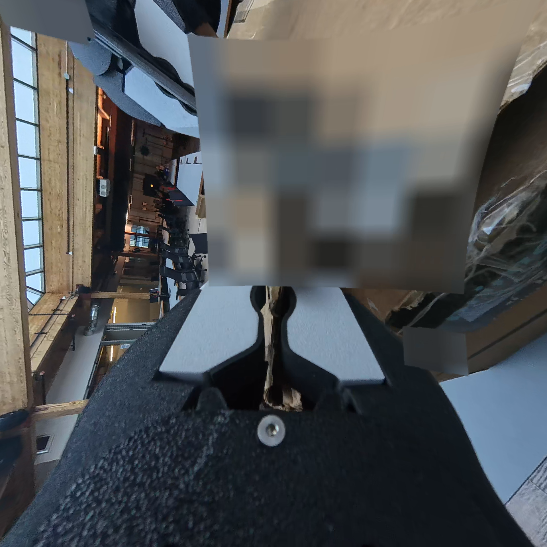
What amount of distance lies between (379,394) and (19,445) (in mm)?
6843

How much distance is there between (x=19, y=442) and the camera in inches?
162.25

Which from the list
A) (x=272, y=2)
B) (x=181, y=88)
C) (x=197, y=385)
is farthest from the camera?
(x=272, y=2)

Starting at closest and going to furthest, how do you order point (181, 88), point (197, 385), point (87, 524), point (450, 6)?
point (87, 524) → point (197, 385) → point (450, 6) → point (181, 88)

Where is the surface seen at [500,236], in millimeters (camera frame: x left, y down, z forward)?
(-83, -13, 84)

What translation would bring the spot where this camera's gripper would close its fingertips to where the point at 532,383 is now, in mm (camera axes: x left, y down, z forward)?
(-353, 161, 171)

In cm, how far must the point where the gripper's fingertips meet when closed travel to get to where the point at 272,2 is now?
31.2

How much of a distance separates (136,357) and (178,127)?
18.6cm

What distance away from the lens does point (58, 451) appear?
479.9 centimetres

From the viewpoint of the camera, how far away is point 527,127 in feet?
0.25

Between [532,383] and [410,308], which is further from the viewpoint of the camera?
[532,383]

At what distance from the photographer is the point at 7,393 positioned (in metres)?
3.83

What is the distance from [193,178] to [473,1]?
13.718ft

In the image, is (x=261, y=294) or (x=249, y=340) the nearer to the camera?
(x=249, y=340)

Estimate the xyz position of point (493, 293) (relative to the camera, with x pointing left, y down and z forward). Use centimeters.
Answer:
(-10.6, 1.0, 11.1)

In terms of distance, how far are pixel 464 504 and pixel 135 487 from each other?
58 millimetres

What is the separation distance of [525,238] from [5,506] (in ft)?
26.36

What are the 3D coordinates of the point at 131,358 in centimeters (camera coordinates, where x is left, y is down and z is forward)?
(4.1, 2.5, 6.7)

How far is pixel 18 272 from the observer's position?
10.846 ft

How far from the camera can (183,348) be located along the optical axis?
0.07 metres

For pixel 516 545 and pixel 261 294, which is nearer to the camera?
pixel 516 545

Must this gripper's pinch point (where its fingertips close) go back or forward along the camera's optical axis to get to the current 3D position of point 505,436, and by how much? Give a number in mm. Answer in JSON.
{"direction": "forward", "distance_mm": 187}

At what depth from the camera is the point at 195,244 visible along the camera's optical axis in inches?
76.20

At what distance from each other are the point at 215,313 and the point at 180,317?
12mm

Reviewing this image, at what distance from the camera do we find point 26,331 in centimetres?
372.2

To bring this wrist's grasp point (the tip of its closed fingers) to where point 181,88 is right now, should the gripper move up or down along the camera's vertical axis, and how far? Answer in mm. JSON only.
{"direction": "up", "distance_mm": 120}

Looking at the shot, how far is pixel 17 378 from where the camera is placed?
3.82m
